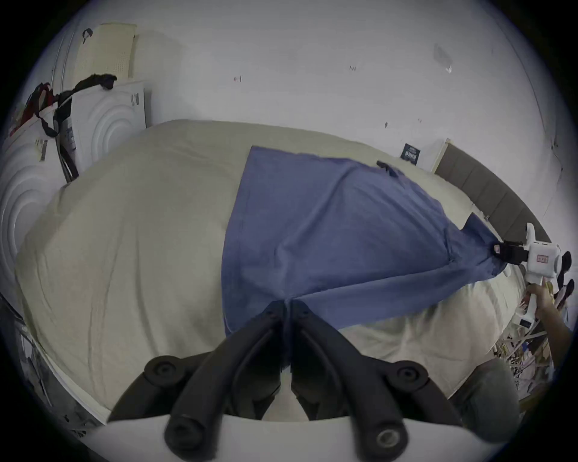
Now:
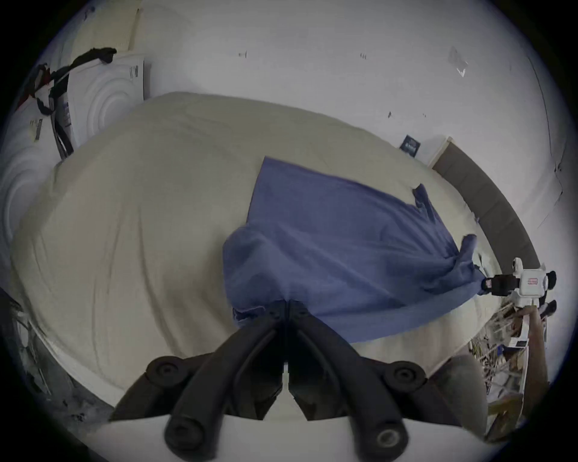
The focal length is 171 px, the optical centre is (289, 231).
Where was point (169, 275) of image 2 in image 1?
[160, 299]
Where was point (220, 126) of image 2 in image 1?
[218, 149]
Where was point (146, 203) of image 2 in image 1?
[141, 225]
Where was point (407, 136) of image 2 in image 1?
[406, 144]
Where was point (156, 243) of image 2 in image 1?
[149, 265]
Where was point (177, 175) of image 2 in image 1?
[173, 197]
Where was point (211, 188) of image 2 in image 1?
[207, 209]
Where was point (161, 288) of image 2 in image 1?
[152, 311]
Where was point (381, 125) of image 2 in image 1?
[379, 136]
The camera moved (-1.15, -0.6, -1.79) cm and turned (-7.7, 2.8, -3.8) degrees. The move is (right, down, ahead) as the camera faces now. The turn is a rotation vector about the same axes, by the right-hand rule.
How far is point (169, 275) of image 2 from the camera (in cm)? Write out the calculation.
Match in image 1: (160, 299)
Lens distortion: too large to triangulate
Estimated depth ≈ 15.2 cm
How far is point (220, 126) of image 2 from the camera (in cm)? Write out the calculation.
Match in image 1: (218, 149)
Lens distortion: too large to triangulate
Estimated depth ≈ 38.8 cm
